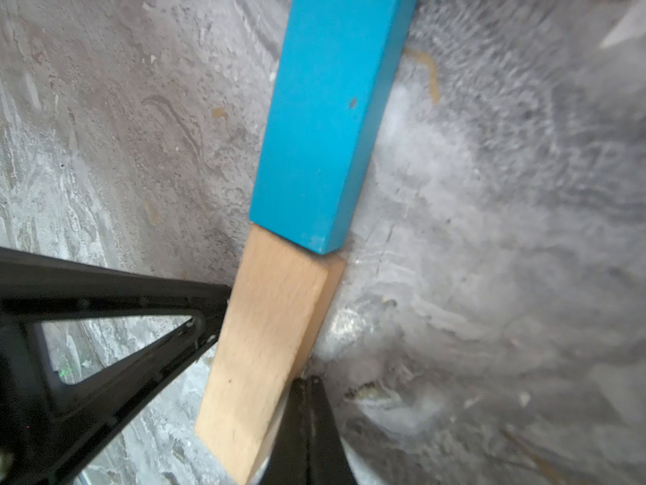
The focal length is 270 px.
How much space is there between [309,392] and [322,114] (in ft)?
0.246

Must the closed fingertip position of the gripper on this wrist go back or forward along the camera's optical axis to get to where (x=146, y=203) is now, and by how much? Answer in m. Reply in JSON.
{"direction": "forward", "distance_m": 0.036}

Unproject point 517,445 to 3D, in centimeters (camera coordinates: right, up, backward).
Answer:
(4.9, -4.8, -7.2)

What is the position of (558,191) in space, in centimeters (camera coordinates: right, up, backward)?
(5.2, 1.1, -6.3)

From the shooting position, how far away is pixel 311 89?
7.0cm

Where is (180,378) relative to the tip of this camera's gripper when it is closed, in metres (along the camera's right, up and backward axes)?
(-0.068, -0.014, -0.038)

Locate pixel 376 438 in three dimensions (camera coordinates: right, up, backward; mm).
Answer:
(17, -59, -89)

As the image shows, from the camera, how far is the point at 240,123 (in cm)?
10.0

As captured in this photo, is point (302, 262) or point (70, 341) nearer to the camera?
point (302, 262)

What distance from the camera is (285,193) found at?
3.01 inches

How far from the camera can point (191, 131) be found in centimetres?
11.2

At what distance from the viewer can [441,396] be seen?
3.09 inches

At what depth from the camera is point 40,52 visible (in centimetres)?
16.7

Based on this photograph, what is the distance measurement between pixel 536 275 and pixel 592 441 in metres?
0.036

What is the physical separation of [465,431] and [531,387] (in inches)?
0.82

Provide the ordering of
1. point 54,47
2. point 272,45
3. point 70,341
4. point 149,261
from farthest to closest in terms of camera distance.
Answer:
point 70,341
point 54,47
point 149,261
point 272,45

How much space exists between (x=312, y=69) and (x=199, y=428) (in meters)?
0.120

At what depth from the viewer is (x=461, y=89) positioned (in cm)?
6.8

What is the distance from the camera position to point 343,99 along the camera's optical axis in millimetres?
67

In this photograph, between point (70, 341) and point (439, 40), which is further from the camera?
point (70, 341)

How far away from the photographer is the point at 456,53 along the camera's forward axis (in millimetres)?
68

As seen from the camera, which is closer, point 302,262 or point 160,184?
point 302,262

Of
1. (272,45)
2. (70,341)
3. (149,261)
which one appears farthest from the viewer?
(70,341)

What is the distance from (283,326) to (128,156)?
4.81 inches

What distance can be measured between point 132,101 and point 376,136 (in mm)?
126

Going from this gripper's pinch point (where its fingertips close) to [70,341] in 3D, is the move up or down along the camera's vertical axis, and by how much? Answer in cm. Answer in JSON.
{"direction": "down", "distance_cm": 1.9}

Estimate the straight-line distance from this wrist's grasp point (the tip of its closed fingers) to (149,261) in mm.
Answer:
102
